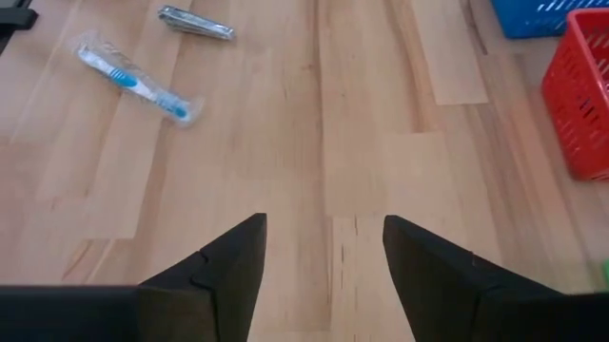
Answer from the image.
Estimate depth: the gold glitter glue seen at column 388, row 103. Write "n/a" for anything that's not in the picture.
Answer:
n/a
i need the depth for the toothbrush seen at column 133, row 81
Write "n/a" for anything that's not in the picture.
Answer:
27.5cm
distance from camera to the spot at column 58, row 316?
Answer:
3.4cm
